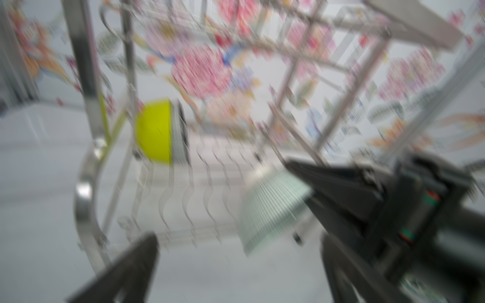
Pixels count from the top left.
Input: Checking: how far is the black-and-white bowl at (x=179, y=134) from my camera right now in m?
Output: 0.273 m
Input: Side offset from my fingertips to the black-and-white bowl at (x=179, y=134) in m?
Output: 0.094 m to the left
